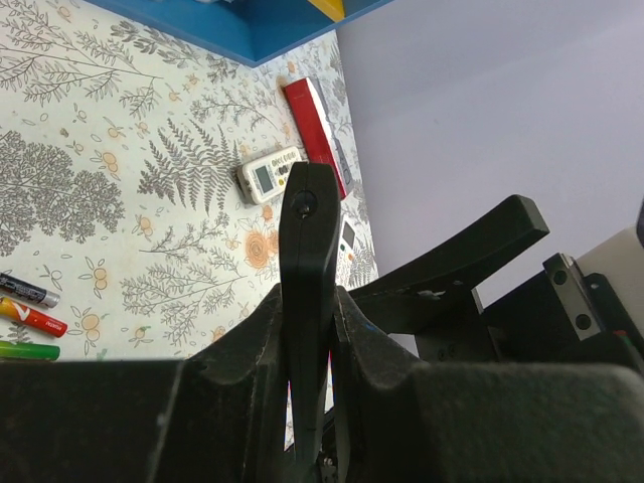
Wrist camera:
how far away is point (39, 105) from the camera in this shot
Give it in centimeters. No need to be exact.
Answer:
Along the camera's viewing axis, point (39, 105) is 28cm out.
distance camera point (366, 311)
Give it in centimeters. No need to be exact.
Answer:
The camera sees point (366, 311) at a depth of 19cm.
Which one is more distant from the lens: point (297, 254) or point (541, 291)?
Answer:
Checking point (297, 254) against point (541, 291), the farther from the camera turns out to be point (541, 291).
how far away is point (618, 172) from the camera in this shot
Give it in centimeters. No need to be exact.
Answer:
Point (618, 172) has a depth from the camera of 63cm.
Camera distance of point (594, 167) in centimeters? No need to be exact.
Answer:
From the lens, point (594, 167) is about 64cm away.
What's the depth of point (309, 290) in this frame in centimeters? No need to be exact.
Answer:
Looking through the camera, point (309, 290) is about 9cm away.
